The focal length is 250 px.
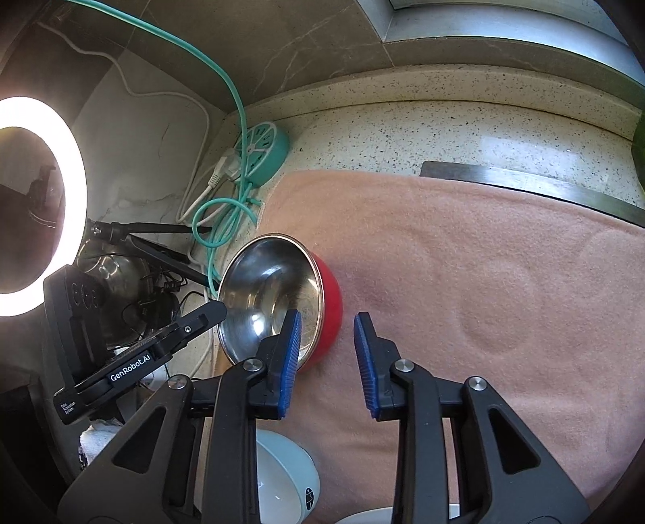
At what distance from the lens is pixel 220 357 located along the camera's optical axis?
0.254m

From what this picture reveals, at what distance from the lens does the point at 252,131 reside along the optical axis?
0.373m

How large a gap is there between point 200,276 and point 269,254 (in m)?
0.192

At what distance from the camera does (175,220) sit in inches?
15.67

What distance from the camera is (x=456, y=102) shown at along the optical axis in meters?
0.221

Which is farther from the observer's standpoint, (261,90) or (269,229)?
(261,90)

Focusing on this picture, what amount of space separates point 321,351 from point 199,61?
0.435 metres

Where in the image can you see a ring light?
(36, 202)

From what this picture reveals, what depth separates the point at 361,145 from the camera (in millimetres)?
278

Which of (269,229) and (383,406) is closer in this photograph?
(383,406)

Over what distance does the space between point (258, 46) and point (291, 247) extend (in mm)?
281

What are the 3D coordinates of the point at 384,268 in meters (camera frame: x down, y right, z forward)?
(0.011, 0.047, 0.190)

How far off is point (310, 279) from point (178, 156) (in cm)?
36.8

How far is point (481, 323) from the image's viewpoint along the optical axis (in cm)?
14.0

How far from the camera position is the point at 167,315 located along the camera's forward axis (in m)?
0.411

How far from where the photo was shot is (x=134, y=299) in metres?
0.433

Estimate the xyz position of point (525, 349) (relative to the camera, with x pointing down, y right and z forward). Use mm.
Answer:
(64, 136, 116)

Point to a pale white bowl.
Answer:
(282,480)

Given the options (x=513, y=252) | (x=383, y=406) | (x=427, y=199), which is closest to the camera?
(x=383, y=406)
